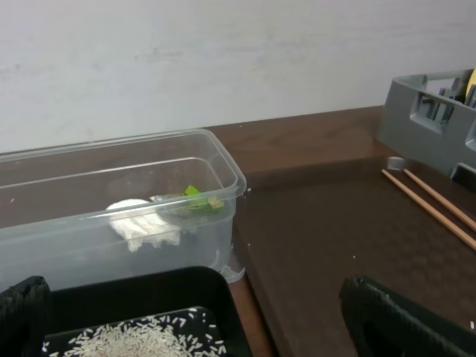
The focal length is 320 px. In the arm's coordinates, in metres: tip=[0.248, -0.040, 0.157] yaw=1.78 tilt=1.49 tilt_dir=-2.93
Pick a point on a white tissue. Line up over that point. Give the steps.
White tissue: at (147, 228)
Going straight down, the gripper lands: below the picture
Offset right in the picture ≈ -0.040 m
Offset up in the picture ≈ 0.138 m
Picture right, in the arm's axes = (cos(yaw), sin(yaw)) = (cos(1.78), sin(1.78)) = (-0.208, 0.978)
Picture up, in the arm's axes = (-sin(yaw), cos(yaw)) = (-0.978, -0.208)
Move = offset right × picture right + offset up × picture up = -0.040 × (-0.208, 0.978) + 0.138 × (-0.978, -0.208) = (-0.127, -0.068) m
Goal = tip + move = (0.248, -0.040) + (-0.127, -0.068) = (0.121, -0.108) m
Distance to move = √((-0.127)² + (-0.068)²) = 0.144 m
Lined up before moving (within 0.02 m)? 0.144 ≥ 0.02, so no
